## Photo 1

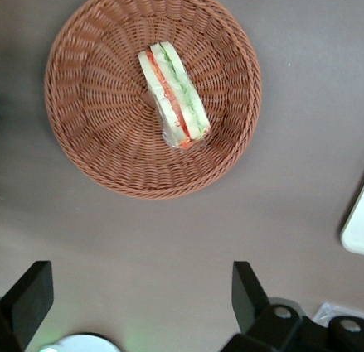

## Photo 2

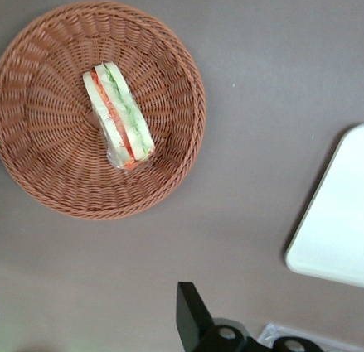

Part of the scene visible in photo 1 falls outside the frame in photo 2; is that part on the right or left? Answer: left
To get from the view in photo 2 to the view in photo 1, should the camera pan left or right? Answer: left
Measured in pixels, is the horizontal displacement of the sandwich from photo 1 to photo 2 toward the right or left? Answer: left
